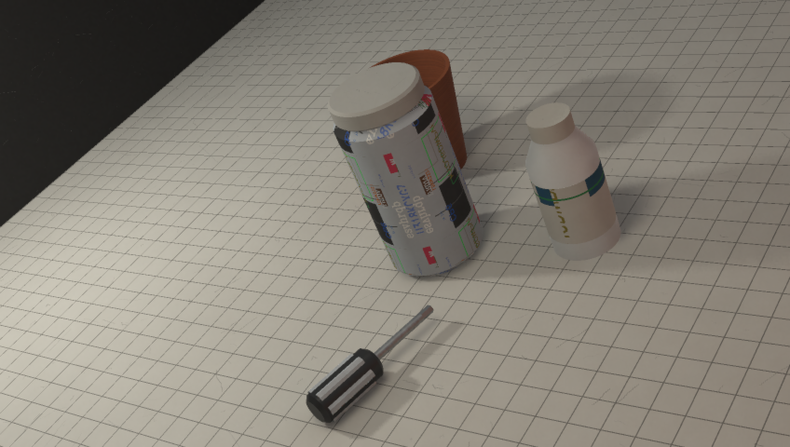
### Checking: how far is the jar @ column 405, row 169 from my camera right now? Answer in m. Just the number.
0.743

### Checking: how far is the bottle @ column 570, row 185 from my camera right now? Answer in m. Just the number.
0.720

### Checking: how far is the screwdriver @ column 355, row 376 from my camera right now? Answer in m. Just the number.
0.708

